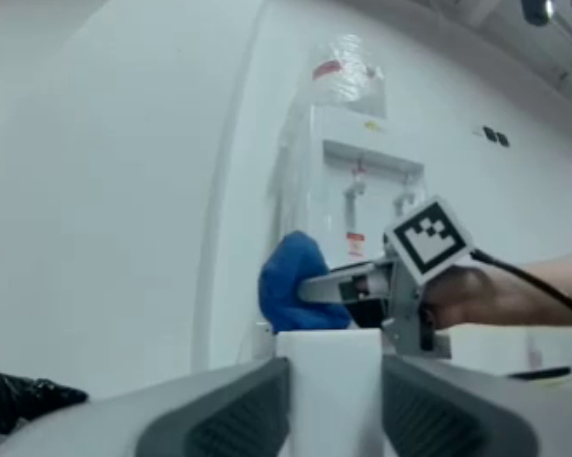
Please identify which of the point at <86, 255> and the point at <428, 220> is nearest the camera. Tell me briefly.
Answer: Pretty sure it's the point at <428, 220>.
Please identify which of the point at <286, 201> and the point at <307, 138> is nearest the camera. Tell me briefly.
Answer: Pretty sure it's the point at <307, 138>.
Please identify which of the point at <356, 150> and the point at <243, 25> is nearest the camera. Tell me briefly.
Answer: Pretty sure it's the point at <356, 150>.
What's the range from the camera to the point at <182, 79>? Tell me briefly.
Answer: Somewhere near 53.7 cm.
